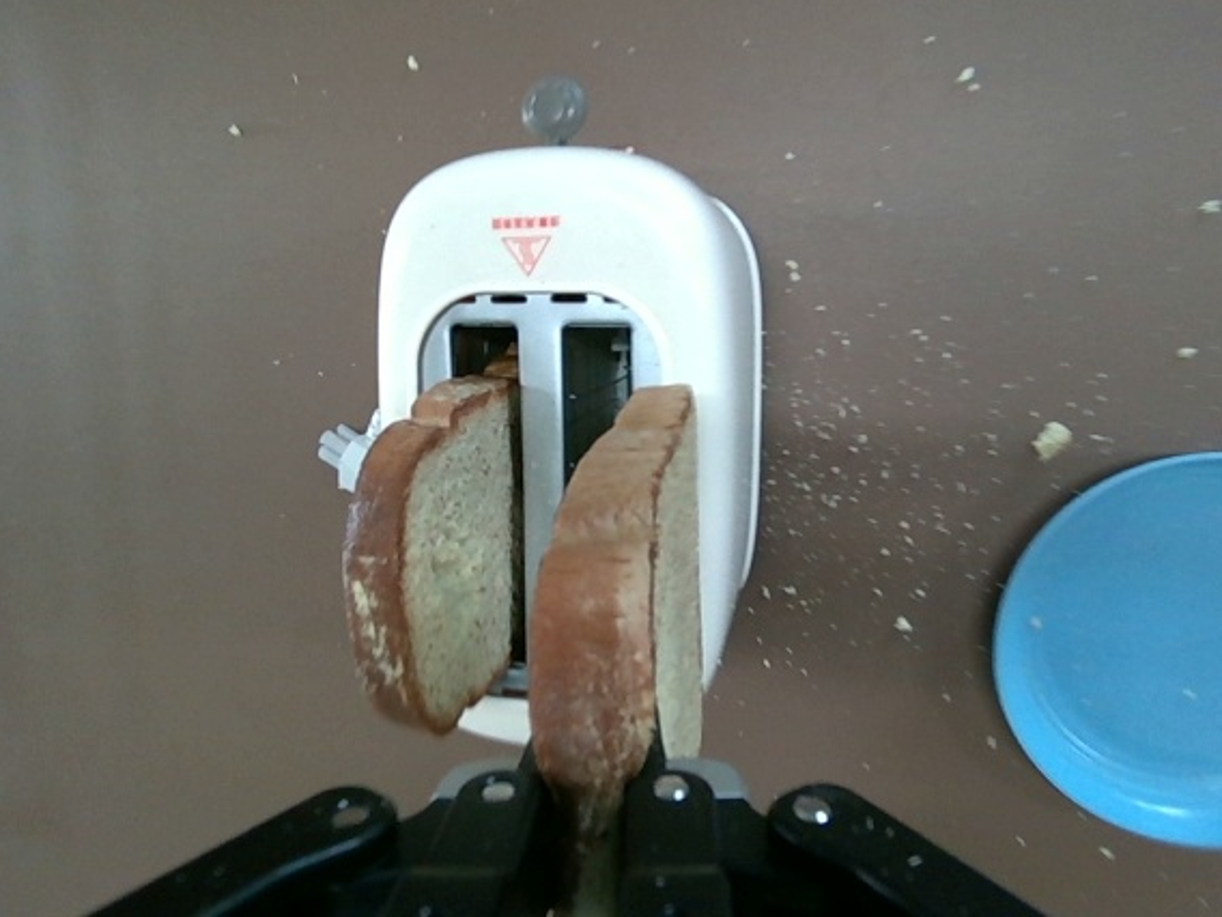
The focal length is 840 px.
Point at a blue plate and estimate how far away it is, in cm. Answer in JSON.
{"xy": [1167, 657], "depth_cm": 41.9}
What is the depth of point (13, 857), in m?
0.57
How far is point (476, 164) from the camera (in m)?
0.29
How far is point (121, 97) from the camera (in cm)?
48.4
